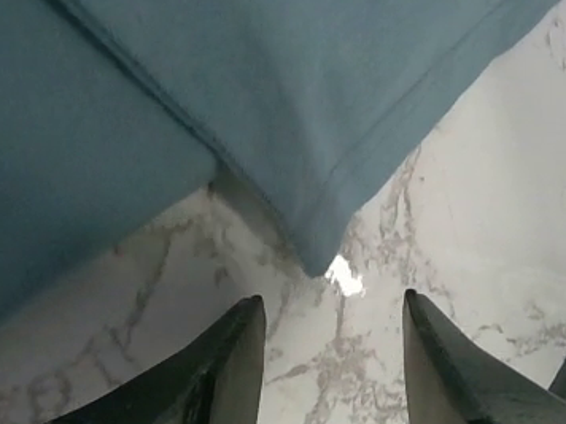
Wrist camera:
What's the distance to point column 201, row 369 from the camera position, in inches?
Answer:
Looks like 3.9 in.
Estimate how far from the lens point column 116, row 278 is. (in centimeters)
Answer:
Its depth is about 13.0 cm.
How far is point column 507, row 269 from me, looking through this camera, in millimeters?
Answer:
About 228 mm from the camera.
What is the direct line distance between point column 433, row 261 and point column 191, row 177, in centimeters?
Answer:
Around 9.9 cm, point to point.
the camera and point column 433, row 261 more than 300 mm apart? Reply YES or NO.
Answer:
NO.
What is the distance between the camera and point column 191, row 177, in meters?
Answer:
Around 0.128 m.
